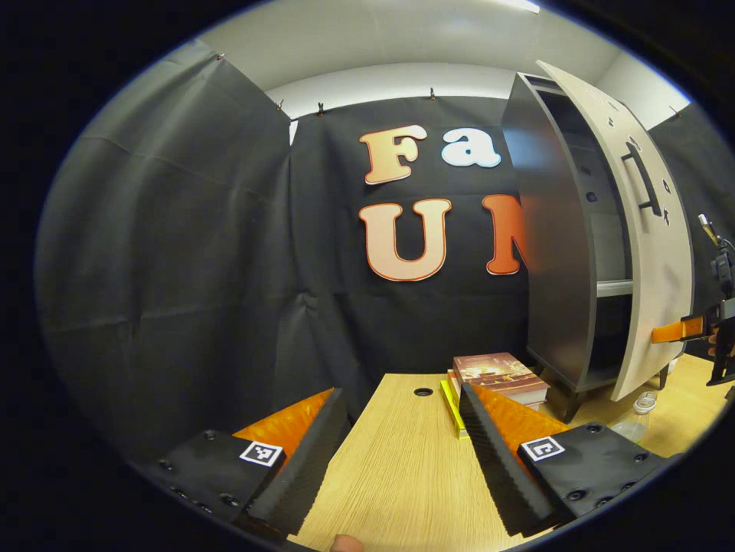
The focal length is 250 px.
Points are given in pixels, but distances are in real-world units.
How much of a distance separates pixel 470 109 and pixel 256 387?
1.50 m

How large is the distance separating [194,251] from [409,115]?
103.6 cm

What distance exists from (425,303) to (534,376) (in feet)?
1.55

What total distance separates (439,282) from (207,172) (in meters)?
0.84

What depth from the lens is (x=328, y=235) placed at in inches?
36.36

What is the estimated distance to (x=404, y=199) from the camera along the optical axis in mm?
839

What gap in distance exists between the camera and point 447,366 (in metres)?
0.79

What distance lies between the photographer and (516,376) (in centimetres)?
40.4

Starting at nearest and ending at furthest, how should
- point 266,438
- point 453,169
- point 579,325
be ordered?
point 266,438 < point 579,325 < point 453,169

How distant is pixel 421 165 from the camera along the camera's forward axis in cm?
83.3

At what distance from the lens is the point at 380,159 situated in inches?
34.60

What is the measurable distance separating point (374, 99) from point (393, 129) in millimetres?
311

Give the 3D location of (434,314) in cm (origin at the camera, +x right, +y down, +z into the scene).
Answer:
(22.7, 15.0, 80.2)

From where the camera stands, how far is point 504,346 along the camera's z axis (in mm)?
717

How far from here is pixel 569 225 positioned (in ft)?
1.16

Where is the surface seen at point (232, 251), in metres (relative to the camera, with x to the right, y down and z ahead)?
(-0.398, -0.080, 0.639)

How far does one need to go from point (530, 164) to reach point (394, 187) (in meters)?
0.49

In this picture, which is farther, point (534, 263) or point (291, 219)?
point (291, 219)

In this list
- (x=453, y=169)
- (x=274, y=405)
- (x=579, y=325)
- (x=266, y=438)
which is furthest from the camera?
(x=453, y=169)

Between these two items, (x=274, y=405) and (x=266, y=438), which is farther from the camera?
(x=274, y=405)

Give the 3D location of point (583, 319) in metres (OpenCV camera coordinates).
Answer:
(0.391, 0.090, 0.313)

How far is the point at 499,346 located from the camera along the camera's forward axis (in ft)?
2.38
